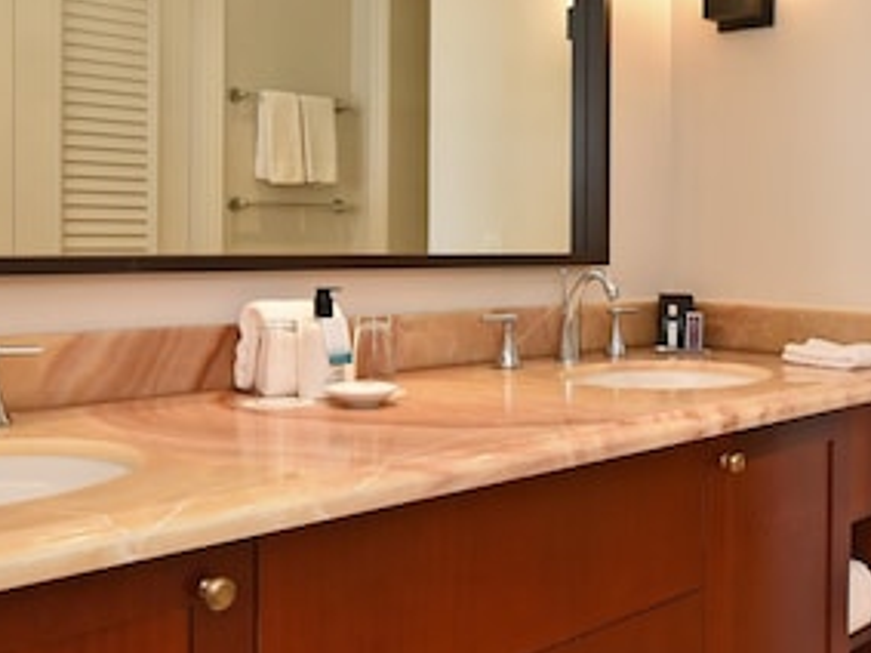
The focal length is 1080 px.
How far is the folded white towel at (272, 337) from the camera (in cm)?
160.7
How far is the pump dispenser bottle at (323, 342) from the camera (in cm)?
161.9
